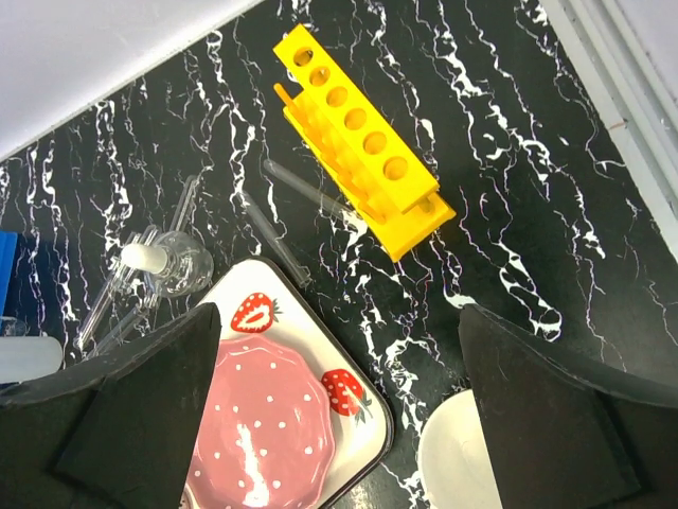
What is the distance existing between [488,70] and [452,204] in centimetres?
14.8

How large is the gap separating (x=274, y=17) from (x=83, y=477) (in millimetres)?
601

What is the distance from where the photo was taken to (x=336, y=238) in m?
0.462

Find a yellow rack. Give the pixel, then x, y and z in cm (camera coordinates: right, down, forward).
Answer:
[356, 139], at (1.2, -10.7, 37.1)

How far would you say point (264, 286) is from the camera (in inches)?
18.77

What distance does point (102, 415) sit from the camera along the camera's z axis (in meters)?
0.078

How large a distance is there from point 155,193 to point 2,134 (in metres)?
0.348

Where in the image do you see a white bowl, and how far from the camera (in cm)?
(455, 467), 32.8 cm

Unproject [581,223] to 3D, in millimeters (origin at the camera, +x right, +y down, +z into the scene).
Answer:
(218, -33, 377)

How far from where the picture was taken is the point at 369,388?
0.402 metres

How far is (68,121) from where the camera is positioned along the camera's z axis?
2.196 feet

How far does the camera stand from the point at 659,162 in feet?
1.195

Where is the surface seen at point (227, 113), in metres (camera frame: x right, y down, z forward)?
(-0.154, -0.193, 0.550)

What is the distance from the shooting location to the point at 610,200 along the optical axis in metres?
0.371

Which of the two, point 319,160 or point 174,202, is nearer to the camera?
point 319,160

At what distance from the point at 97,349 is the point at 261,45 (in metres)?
0.466

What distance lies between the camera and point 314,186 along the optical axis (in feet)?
1.586

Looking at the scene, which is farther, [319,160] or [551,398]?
[319,160]

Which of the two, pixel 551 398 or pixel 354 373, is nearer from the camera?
pixel 551 398
